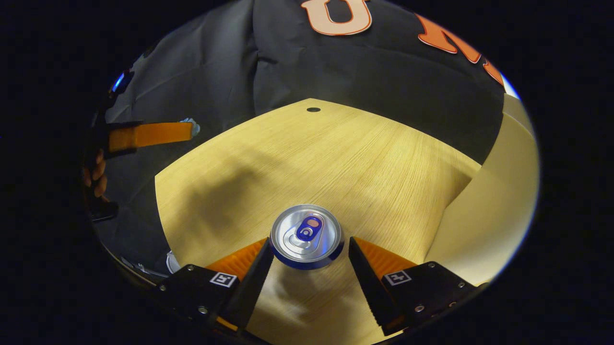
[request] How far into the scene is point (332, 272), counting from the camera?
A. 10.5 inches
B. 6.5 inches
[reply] B
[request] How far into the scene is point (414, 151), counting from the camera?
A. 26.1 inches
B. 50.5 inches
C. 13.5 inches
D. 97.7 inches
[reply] C
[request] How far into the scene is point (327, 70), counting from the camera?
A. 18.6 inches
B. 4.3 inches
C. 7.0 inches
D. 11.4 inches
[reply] A
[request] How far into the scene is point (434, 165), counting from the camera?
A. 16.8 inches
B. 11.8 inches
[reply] B
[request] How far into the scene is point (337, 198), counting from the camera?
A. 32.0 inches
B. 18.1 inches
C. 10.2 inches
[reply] C
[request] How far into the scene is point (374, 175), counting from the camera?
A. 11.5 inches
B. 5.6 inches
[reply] A
